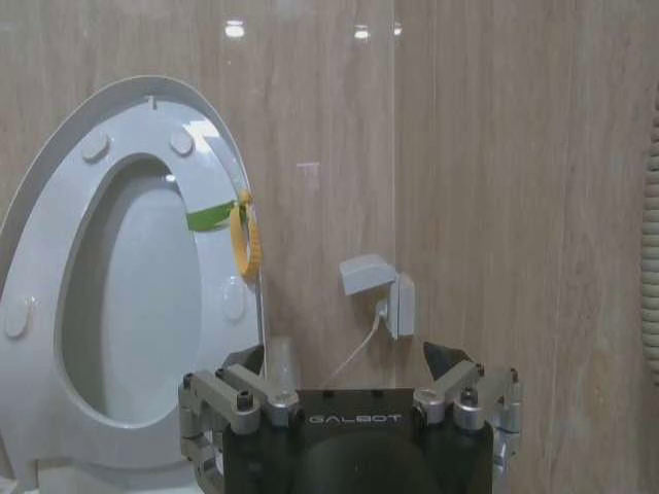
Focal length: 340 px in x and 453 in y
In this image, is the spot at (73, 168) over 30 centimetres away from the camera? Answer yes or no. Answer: Yes.
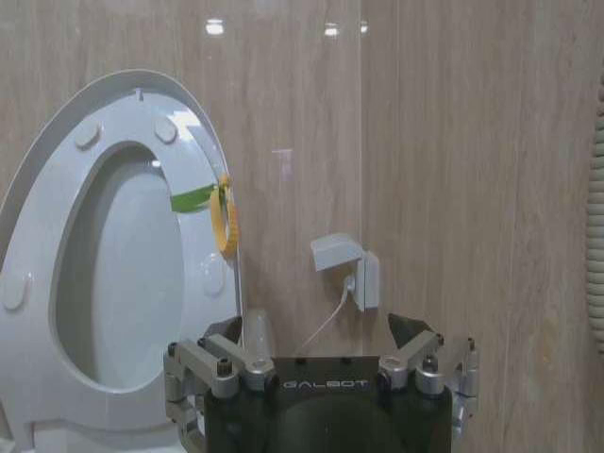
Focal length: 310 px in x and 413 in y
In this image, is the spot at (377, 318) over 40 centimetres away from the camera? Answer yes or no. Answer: Yes.
